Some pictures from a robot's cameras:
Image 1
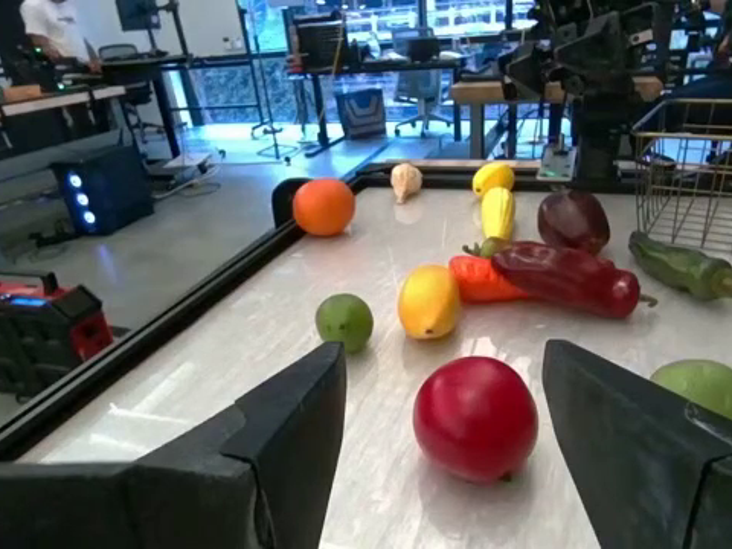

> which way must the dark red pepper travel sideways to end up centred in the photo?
left
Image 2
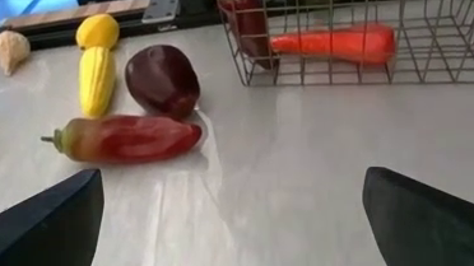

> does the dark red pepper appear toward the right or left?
left
